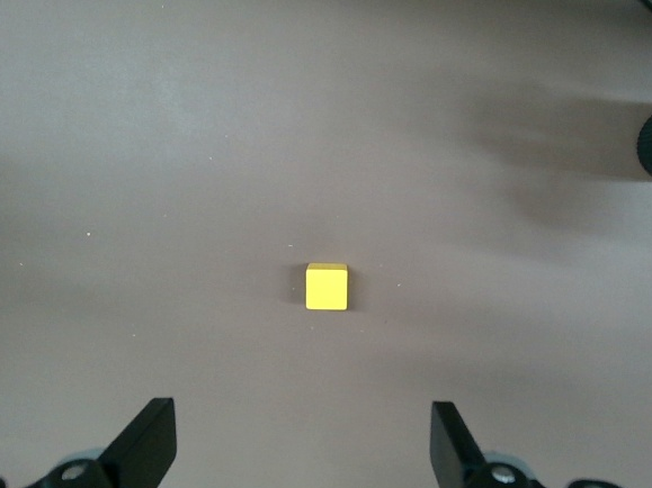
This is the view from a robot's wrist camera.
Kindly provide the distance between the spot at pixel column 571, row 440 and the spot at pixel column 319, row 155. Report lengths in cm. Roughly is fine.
approx. 53 centimeters
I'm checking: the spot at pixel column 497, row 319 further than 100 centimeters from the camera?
no
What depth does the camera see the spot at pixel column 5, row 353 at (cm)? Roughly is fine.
approx. 60 centimeters
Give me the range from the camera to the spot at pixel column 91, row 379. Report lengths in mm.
approx. 605 millimeters
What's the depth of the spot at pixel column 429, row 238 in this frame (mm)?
approx. 565 millimeters
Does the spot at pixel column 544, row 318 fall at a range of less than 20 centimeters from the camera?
no
